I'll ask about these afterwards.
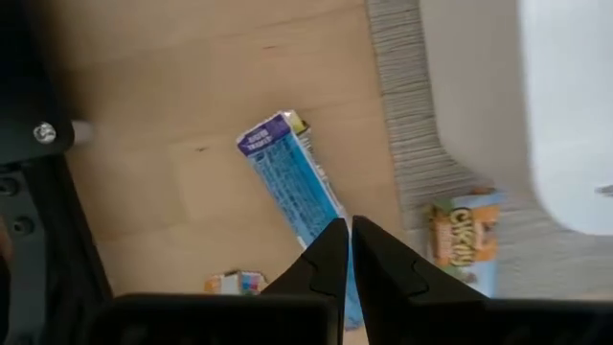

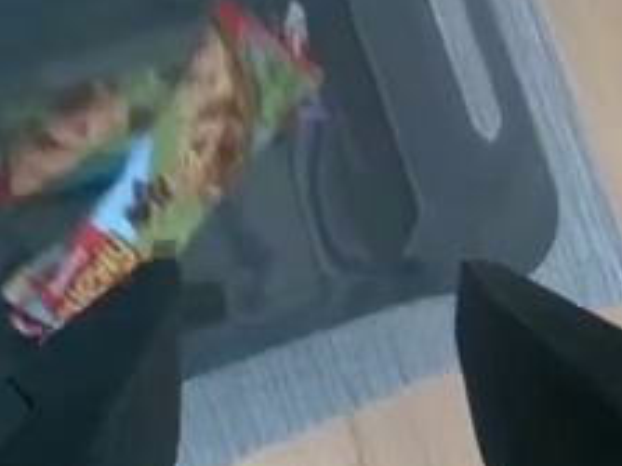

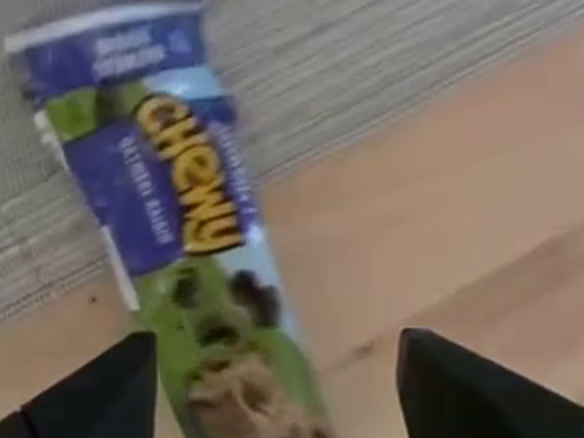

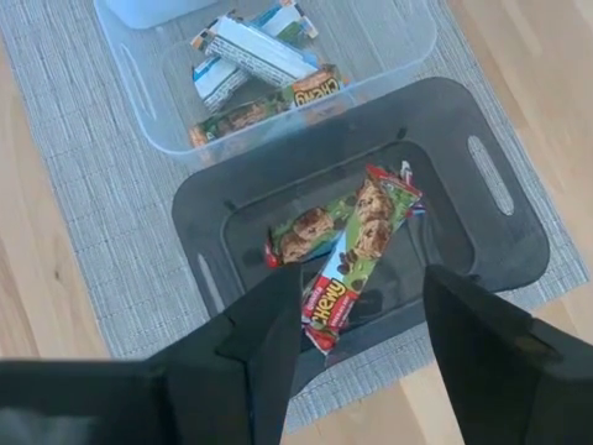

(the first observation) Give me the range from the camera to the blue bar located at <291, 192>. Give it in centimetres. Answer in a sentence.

The camera is separated from the blue bar located at <291, 192> by 16.3cm.

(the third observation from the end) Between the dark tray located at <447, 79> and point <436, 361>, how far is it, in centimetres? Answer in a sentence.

Measured point to point, point <436, 361> and the dark tray located at <447, 79> are 10.5cm apart.

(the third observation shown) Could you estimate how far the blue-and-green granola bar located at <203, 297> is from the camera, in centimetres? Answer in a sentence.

The blue-and-green granola bar located at <203, 297> sits 14.1cm from the camera.

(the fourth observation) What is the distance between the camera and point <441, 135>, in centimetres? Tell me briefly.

Judging by eye, point <441, 135> is 28.3cm from the camera.

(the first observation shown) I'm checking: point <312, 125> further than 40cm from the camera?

No

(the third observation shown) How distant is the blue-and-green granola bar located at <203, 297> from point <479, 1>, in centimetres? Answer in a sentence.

The distance of point <479, 1> from the blue-and-green granola bar located at <203, 297> is about 9.9cm.

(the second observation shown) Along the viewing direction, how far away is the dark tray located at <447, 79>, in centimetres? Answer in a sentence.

Judging by eye, the dark tray located at <447, 79> is 29.6cm from the camera.

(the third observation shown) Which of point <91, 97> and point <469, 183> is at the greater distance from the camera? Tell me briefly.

For point <91, 97> versus point <469, 183>, the deeper object is point <469, 183>.

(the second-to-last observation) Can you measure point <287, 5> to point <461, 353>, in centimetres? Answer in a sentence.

The vector from point <287, 5> to point <461, 353> has a length of 9.2cm.

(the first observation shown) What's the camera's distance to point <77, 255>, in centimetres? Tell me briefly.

Point <77, 255> has a depth from the camera of 16.9cm.

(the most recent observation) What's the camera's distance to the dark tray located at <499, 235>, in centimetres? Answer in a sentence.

Judging by eye, the dark tray located at <499, 235> is 26.1cm from the camera.

